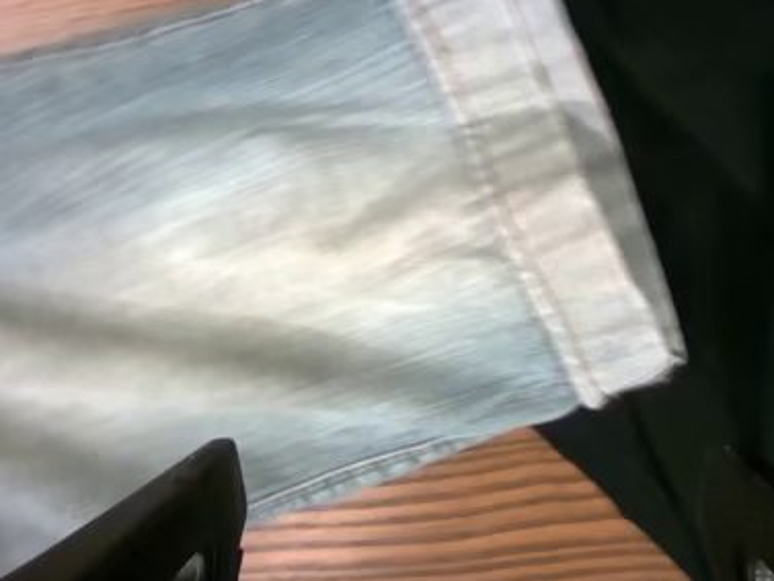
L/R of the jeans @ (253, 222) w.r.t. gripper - left
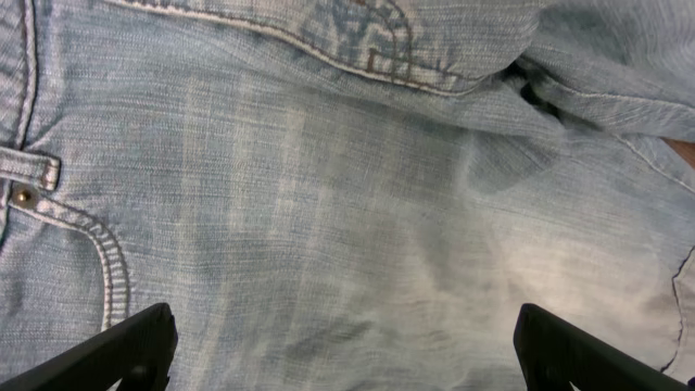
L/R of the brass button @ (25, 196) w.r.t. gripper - left
